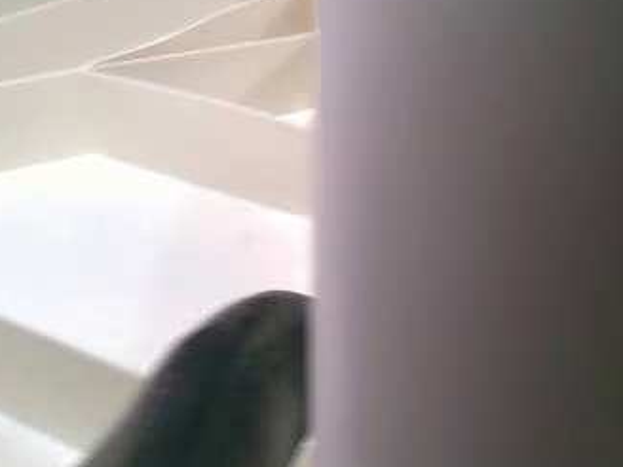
camera distance pixel <122, 429> minus pixel <422, 122>: 0.02 m
real distance pixel <422, 122> to pixel <238, 420>: 0.04 m
pixel <593, 230> camera distance: 0.05 m
pixel <405, 107> depth value: 0.05 m
